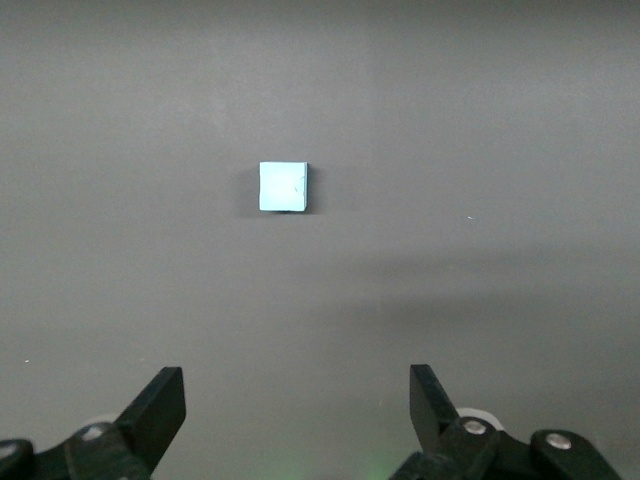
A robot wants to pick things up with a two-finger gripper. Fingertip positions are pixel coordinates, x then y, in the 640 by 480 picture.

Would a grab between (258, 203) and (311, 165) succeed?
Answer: Yes

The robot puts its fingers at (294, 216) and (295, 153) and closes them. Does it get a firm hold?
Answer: Yes

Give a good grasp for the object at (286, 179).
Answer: [[256, 185], [313, 185]]

